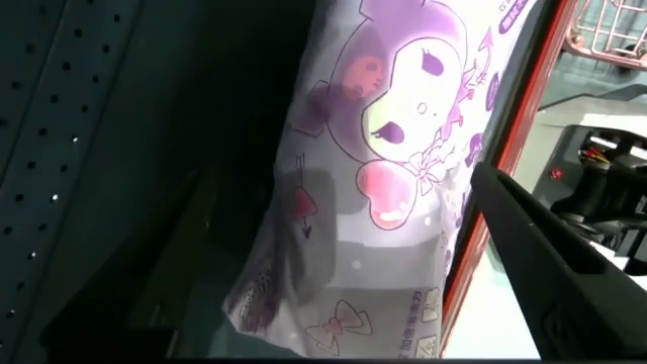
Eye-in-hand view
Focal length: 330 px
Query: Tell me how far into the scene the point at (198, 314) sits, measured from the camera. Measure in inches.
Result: Approx. 9.8 inches
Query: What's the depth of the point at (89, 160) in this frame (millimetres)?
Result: Approx. 243 millimetres
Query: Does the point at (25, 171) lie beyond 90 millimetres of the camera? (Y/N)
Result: Y
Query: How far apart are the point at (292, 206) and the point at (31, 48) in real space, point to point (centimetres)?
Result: Approx. 20.1 centimetres
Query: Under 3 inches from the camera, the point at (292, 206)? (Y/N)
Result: N
